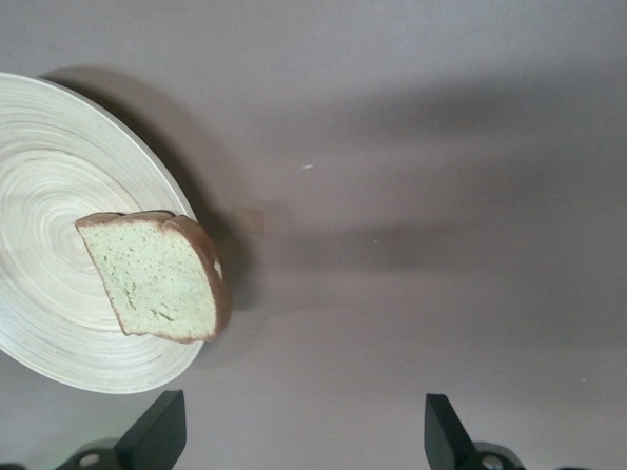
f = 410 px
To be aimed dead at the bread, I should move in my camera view up.
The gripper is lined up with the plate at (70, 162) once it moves 8.2 inches to the left and 4.5 inches up.
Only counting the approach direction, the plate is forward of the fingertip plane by 7.4 inches.
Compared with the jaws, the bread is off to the left.
